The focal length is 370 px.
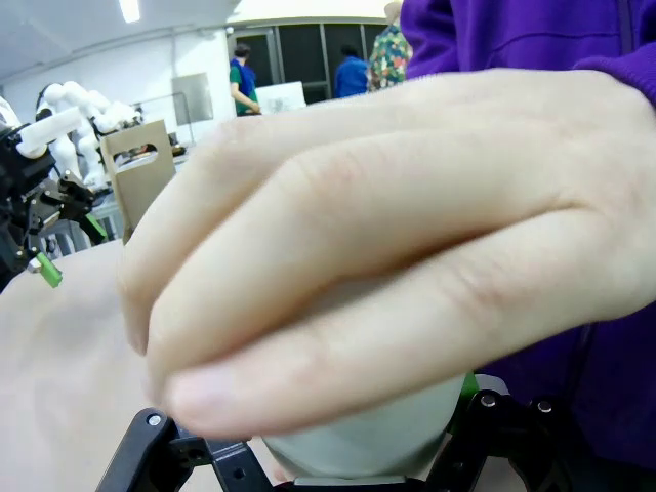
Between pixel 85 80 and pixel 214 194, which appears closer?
pixel 214 194

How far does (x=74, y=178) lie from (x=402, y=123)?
0.461 m

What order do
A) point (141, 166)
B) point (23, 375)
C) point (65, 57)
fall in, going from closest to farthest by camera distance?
point (23, 375) < point (141, 166) < point (65, 57)

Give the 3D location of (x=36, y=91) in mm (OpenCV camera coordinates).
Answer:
(-4764, -2637, 4299)

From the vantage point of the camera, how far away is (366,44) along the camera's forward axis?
20.402 feet

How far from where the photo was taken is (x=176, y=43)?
16.411 feet

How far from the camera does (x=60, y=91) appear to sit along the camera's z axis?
4.809ft

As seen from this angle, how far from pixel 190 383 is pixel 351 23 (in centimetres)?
730.4

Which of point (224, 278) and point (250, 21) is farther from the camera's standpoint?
point (250, 21)

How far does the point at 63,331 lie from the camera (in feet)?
1.331

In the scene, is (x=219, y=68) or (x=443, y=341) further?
(x=219, y=68)

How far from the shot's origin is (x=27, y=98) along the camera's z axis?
426.2 cm

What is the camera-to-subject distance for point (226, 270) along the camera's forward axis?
0.199 ft

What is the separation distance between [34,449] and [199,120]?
6.138m

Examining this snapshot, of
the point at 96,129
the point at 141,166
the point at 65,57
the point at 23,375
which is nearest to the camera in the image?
the point at 23,375

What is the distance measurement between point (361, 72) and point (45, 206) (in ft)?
13.959

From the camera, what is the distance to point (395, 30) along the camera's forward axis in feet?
6.603

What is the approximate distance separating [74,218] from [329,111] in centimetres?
44.7

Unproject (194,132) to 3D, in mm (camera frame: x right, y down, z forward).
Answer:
(-2190, -1968, 5616)

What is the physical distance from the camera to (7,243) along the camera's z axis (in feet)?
0.933

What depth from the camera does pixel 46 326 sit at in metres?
0.418

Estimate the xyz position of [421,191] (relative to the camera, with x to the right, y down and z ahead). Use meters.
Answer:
(0.015, -0.010, 0.058)

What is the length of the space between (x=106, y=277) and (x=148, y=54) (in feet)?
19.504
